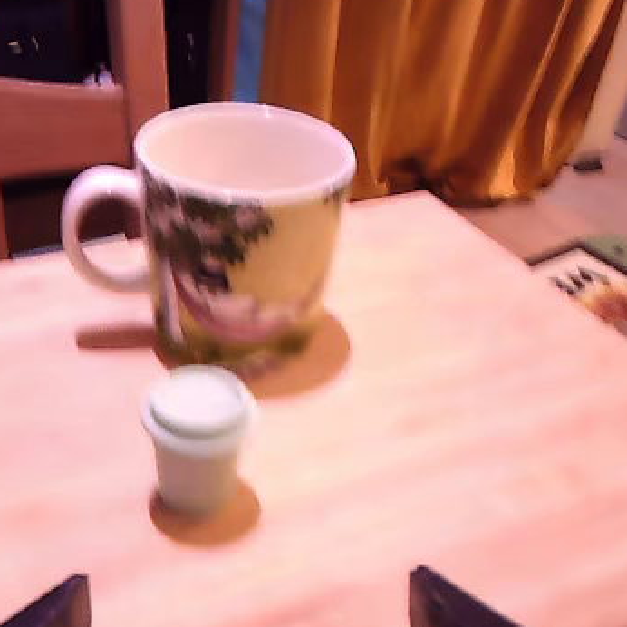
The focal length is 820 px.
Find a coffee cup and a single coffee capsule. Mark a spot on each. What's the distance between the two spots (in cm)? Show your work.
Coffee cup: at (238, 227), depth ≈ 28.4 cm
Single coffee capsule: at (198, 435), depth ≈ 24.5 cm
Difference across the image ≈ 7.3 cm
Depth difference = 28.4 - 24.5 = 3.9 cm
Distance = sqrt(difference across the image^2 + depth difference^2) = sqrt(7.3^2 + 3.9^2) = 8.3 cm
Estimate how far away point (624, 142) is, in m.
2.42
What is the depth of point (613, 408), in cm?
32.9
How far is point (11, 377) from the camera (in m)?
0.32
